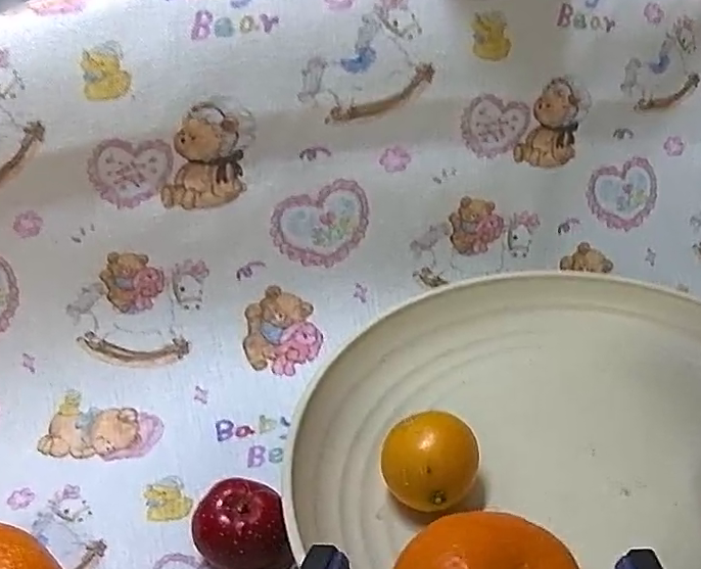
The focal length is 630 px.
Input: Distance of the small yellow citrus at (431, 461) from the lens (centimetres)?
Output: Looks like 16.1 cm.
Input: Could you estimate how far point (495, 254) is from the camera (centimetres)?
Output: I'd estimate 25.3 cm.
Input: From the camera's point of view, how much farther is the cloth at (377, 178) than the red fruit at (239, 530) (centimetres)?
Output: The gap is 7.3 cm.
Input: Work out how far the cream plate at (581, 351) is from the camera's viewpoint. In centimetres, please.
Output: 22.3 cm or so.
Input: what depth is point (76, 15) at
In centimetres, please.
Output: I'd say 17.5 cm.
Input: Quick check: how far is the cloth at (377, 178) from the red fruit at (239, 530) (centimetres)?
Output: 13.2 cm or so.
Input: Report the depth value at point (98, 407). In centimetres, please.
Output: Around 21.9 cm.
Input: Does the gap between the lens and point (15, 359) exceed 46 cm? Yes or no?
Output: No.
